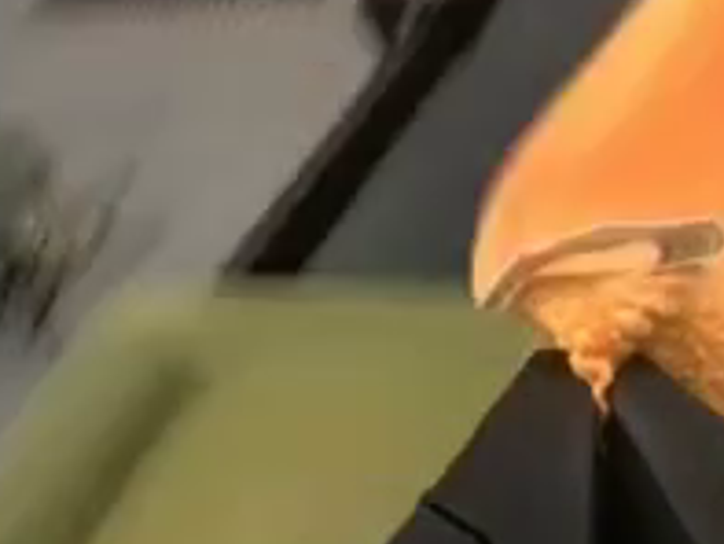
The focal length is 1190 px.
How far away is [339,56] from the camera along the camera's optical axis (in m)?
2.734

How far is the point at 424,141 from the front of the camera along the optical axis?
69.3 cm

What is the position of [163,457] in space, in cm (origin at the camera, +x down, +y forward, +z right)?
(8.9, 59.5, -9.4)

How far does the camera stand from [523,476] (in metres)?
0.079

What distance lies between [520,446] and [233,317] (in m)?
0.477

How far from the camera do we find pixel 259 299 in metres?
0.538

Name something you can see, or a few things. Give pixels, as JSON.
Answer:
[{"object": "small white tag", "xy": [593, 255]}]

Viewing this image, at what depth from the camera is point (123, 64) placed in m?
3.223

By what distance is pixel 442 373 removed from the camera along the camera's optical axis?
0.500 metres

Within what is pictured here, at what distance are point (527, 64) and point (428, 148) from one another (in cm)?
8.1

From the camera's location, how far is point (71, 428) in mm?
585

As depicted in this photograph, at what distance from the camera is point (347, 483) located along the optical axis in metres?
0.524

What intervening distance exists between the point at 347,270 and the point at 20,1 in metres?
3.538

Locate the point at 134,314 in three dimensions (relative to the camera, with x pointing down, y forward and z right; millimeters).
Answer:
(20, 599, -110)
